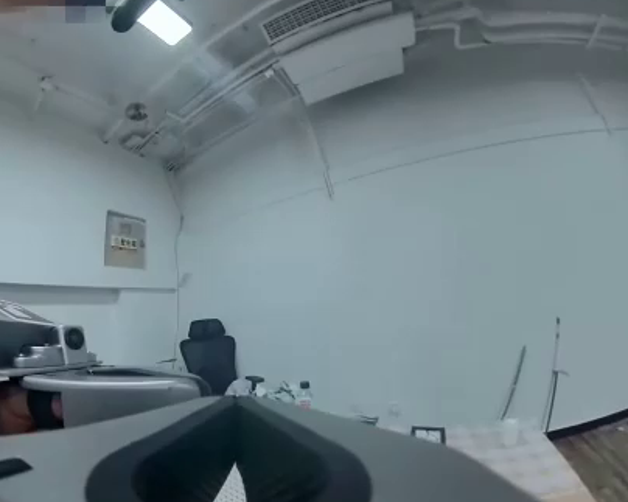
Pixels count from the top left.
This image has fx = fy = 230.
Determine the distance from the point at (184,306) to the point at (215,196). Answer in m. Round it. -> The distance is about 1.2 m.
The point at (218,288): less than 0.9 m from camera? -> no
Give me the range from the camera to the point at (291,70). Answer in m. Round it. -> 1.5 m from the camera.
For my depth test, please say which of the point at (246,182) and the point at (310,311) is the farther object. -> The point at (246,182) is the farther one.
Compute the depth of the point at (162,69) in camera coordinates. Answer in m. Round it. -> That's 1.3 m.
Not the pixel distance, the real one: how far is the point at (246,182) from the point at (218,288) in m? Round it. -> Around 1.0 m, point to point.
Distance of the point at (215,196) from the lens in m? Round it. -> The point at (215,196) sits about 2.2 m away.
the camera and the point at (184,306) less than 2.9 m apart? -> yes
